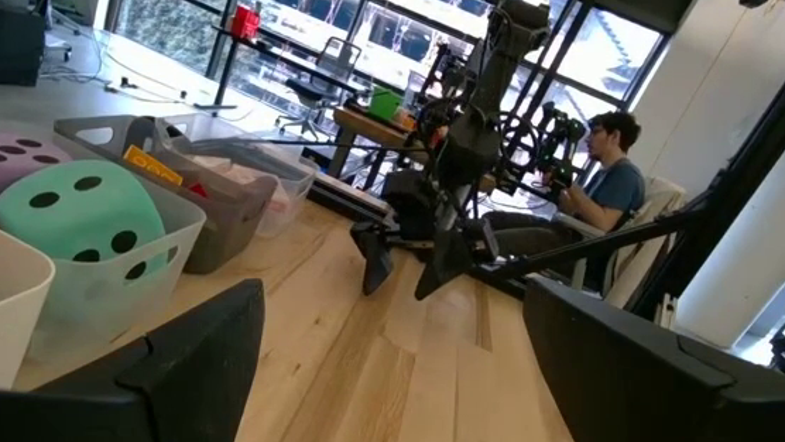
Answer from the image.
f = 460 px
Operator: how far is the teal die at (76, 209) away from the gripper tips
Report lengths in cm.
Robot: approximately 25.4 centimeters
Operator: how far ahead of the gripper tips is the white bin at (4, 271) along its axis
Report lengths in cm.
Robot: approximately 12.7 centimeters
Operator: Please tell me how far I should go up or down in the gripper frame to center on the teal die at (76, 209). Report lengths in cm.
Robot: down by 3.4 centimeters
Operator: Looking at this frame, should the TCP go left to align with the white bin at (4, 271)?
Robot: yes
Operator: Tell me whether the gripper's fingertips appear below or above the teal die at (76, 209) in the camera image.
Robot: below
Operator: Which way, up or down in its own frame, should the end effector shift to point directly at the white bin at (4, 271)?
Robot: down
